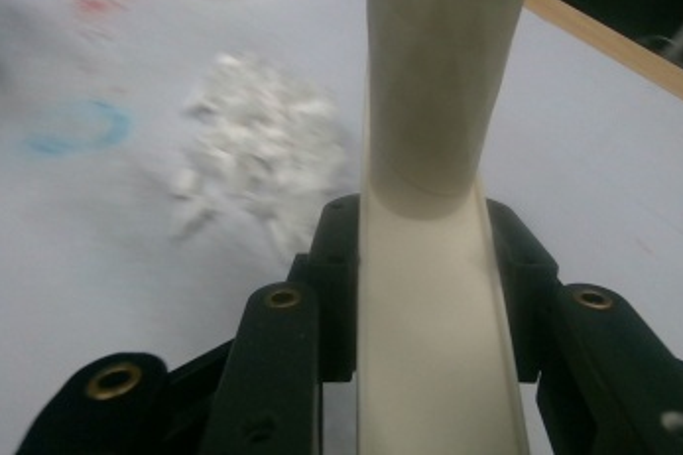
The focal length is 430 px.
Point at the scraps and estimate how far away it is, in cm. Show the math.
Position in the image: (258, 150)
Edge pixels: (195, 142), (346, 170)
Size in the image = √((346 − 195)² + (170 − 142)²) = 154 px
Physical size ≈ 9.1 cm
Distance from the camera = focal length × physical size / size in the image = 430 × 9.1 / 154 = 25.4 cm
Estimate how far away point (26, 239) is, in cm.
20.5
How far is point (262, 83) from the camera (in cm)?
29.4
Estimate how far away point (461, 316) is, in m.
0.079
